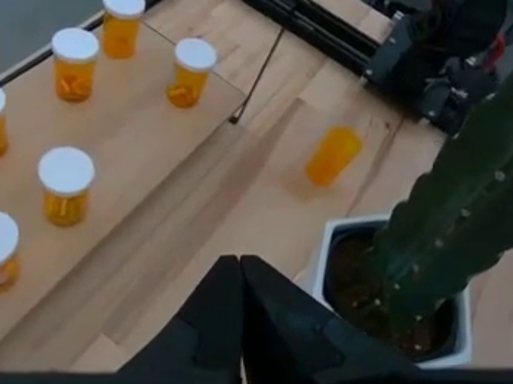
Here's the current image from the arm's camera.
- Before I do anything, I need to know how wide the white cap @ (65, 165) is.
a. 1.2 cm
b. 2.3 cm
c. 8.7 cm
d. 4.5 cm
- d. 4.5 cm
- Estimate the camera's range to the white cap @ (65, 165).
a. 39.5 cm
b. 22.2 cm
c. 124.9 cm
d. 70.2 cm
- a. 39.5 cm
